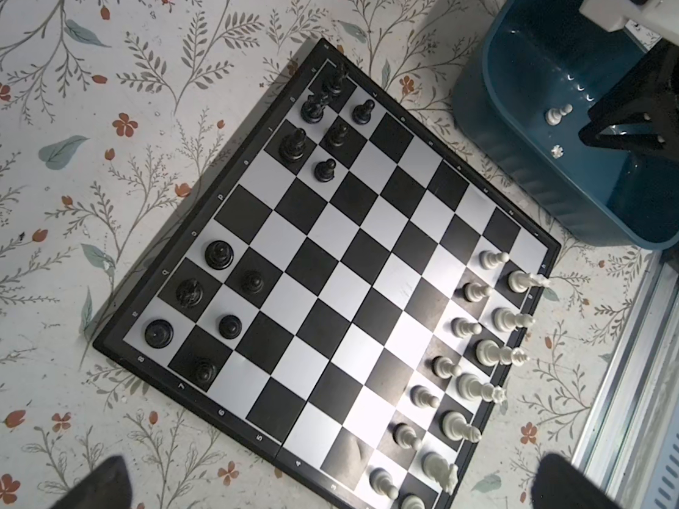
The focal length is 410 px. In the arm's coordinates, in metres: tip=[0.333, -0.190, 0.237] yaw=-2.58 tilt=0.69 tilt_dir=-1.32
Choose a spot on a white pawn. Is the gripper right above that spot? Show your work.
White pawn: pixel (491, 260)
Going straight down, the gripper lands at: (253, 376)
Error right in the image ≈ 0.198 m
Error up in the image ≈ 0.084 m
Image right, in the arm's axes = (cos(yaw), sin(yaw)) = (cos(-2.58), sin(-2.58)) = (-0.846, -0.533)
Image up, in the arm's axes = (-sin(yaw), cos(yaw)) = (0.533, -0.846)
Move = error right × image right + error up × image up = 0.198 × (-0.846, -0.533) + 0.084 × (0.533, -0.846) = (-0.123, -0.177) m
Goal = tip + move = (0.333, -0.190) + (-0.123, -0.177) = (0.210, -0.367) m
Distance to move = √((-0.123)² + (-0.177)²) = 0.216 m
Lined up (within 0.02 m)? 0.216 ≥ 0.02, so no
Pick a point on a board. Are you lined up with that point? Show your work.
Board: pixel (361, 247)
Going straight down, the gripper lands at: (253, 376)
Error right in the image ≈ 0.082 m
Error up in the image ≈ 0.090 m
Image right, in the arm's axes = (cos(yaw), sin(yaw)) = (cos(-2.58), sin(-2.58)) = (-0.846, -0.533)
Image up, in the arm's axes = (-sin(yaw), cos(yaw)) = (0.533, -0.846)
Move = error right × image right + error up × image up = 0.082 × (-0.846, -0.533) + 0.090 × (0.533, -0.846) = (-0.021, -0.120) m
Goal = tip + move = (0.333, -0.190) + (-0.021, -0.120) = (0.312, -0.310) m
Distance to move = √((-0.021)² + (-0.120)²) = 0.122 m
Lined up (within 0.02 m)? 0.122 ≥ 0.02, so no
